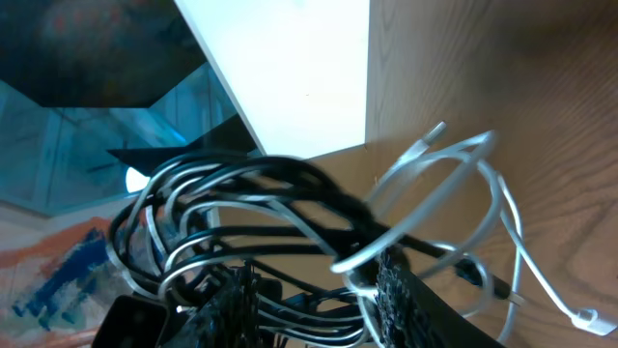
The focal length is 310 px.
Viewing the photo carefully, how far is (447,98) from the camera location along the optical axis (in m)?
0.408

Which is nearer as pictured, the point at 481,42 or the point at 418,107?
the point at 481,42

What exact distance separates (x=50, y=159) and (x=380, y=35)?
7.059ft

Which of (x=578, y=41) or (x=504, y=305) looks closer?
(x=578, y=41)

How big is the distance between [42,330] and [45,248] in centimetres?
27.9

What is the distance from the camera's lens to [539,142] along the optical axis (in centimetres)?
26.5

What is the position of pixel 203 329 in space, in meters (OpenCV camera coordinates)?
(-0.020, 0.031, 0.062)

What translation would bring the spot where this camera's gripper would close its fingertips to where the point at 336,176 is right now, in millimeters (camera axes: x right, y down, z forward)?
(107, -22, 1011)

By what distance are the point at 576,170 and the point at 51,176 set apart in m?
2.405

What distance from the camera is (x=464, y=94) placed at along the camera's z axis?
36.3 centimetres

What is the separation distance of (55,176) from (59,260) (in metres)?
1.118

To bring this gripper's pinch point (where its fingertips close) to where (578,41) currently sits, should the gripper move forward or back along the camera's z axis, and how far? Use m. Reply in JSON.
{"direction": "forward", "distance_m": 0.113}

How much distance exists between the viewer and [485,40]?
301 millimetres

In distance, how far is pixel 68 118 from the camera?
2.048 metres

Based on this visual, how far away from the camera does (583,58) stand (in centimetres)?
20.7

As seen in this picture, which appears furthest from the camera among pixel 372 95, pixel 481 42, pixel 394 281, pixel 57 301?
pixel 57 301

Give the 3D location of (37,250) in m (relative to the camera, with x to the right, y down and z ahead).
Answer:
(-0.953, 0.277, 1.099)

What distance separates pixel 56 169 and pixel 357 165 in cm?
190.1

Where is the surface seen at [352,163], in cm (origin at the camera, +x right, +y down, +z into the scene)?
(16.6, -3.1, 111.2)

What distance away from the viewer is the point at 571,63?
0.710 feet

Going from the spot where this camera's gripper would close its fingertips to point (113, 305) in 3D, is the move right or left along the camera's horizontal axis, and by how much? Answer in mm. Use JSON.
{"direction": "left", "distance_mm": 141}

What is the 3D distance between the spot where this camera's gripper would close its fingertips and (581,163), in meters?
0.249

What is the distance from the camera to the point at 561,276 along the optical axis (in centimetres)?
28.2

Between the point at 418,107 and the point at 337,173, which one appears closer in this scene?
the point at 418,107

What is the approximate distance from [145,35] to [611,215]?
0.995m

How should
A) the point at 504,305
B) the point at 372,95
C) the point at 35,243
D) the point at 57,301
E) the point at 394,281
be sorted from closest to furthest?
the point at 394,281, the point at 504,305, the point at 372,95, the point at 57,301, the point at 35,243

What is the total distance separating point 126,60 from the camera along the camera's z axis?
2.988 ft
